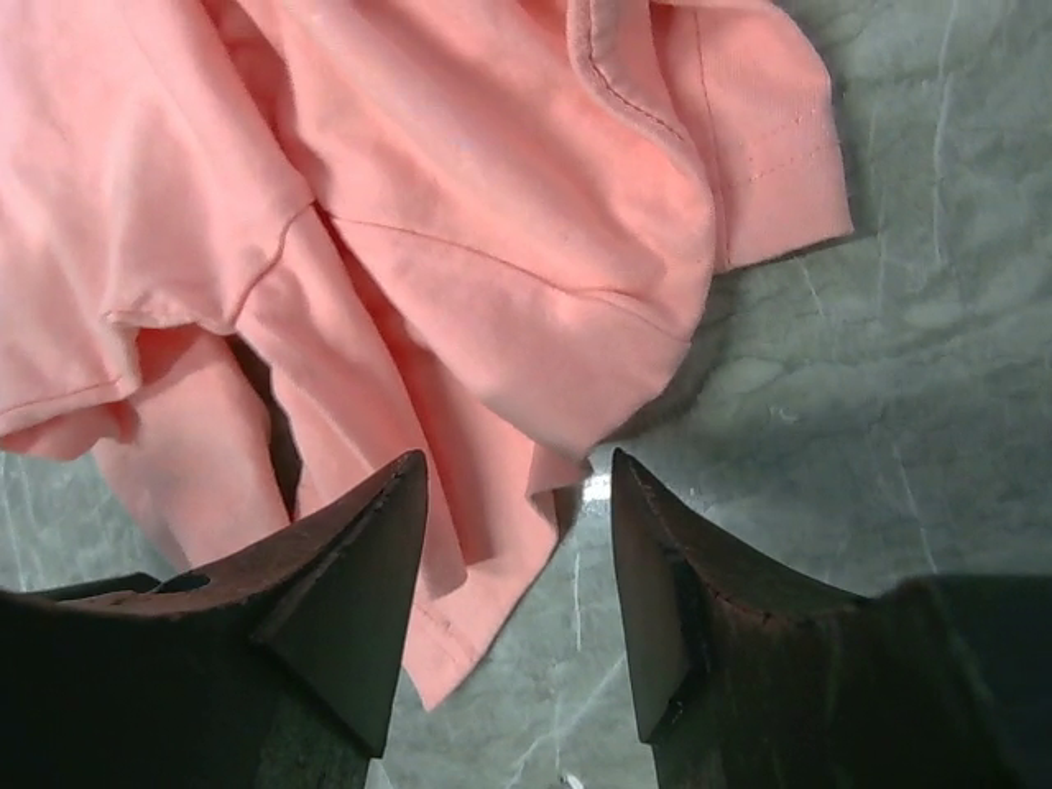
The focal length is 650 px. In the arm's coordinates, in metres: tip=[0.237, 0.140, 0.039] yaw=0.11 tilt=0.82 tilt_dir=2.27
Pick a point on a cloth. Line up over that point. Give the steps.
Cloth: at (462, 212)
Spot straight below the gripper: (548, 454)
Offset right in the image ≈ -0.024 m
Offset up in the image ≈ 0.059 m
Image right, in the arm's axes = (cos(yaw), sin(yaw)) = (cos(0.11), sin(0.11)) = (0.994, 0.110)
Image up, in the arm's axes = (-sin(yaw), cos(yaw)) = (-0.110, 0.994)
Move = offset right * image right + offset up * image up = -0.024 * (0.994, 0.110) + 0.059 * (-0.110, 0.994) = (-0.030, 0.056) m
Target = tip + move = (0.237, 0.140) + (-0.030, 0.056) = (0.207, 0.196) m
Length of the move = sqrt((-0.030)^2 + 0.056^2) = 0.064 m
Lined up already (within 0.02 m)? 0.064 >= 0.02, so no
